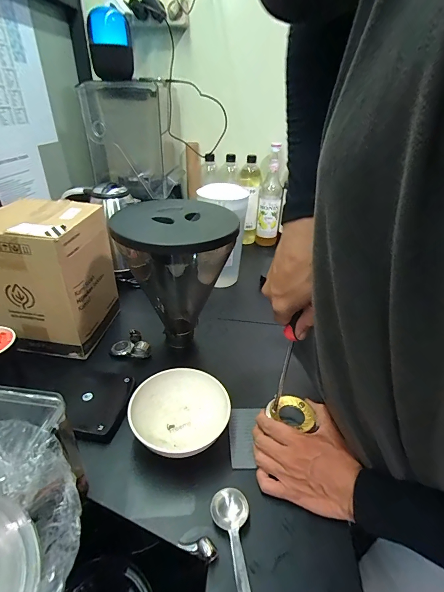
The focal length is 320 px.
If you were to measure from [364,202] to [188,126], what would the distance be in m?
0.972

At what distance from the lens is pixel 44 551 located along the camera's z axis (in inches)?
6.82

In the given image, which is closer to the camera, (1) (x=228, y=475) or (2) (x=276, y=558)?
(2) (x=276, y=558)

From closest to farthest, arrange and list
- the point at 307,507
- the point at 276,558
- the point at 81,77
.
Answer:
the point at 276,558
the point at 307,507
the point at 81,77

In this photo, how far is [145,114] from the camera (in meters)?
0.880

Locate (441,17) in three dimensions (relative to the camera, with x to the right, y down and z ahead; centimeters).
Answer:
(9.0, -11.5, 13.6)

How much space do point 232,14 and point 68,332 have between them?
0.946m

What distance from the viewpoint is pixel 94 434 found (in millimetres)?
447

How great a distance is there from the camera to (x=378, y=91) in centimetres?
17.4

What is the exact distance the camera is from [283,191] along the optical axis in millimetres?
1054

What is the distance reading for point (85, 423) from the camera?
0.456 m

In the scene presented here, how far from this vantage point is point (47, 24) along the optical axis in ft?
2.475

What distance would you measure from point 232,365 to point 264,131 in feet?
2.653

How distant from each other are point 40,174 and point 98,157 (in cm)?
21.2

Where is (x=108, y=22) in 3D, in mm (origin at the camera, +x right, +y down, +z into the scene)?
(-257, -619, 728)

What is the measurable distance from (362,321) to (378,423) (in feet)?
0.445

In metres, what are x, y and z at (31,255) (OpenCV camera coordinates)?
(-0.288, -0.060, 0.472)

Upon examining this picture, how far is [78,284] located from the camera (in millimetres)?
528

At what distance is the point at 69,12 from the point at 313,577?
122.4 cm

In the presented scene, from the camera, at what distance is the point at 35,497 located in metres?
0.196

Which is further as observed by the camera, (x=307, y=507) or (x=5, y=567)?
(x=307, y=507)

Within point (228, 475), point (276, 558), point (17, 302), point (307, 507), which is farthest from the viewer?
point (17, 302)

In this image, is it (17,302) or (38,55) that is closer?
(17,302)
